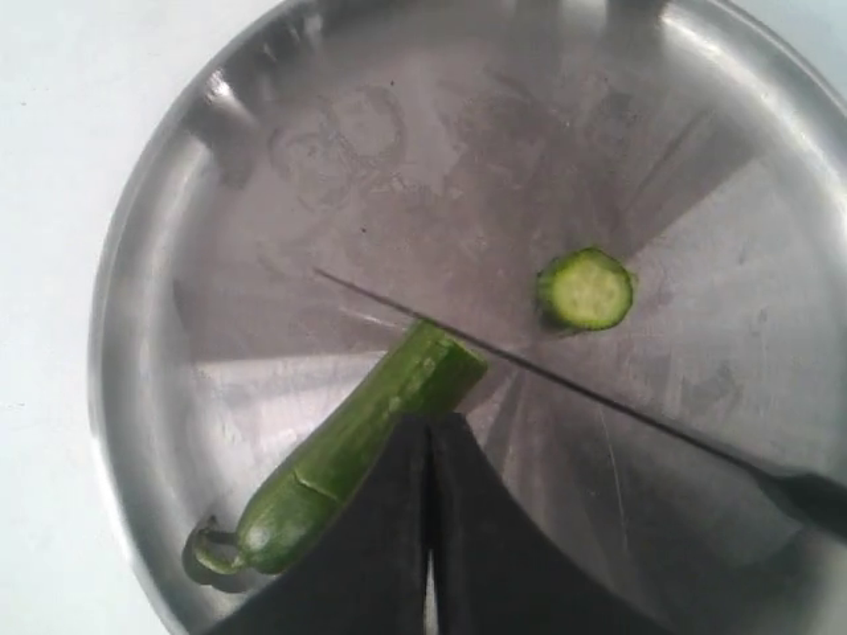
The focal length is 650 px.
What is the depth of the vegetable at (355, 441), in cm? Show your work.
Real size ≈ 9.8 cm
Opposite edges: (219, 572), (458, 343)
Size in pixels = √((458 - 219)² + (572 - 343)²) = 331 px
Depth = focal length · real size / size in pixels = 650 · 9.8 / 331 = 19.2 cm
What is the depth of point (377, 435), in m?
0.18
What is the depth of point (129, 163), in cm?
22.1
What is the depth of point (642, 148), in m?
0.23
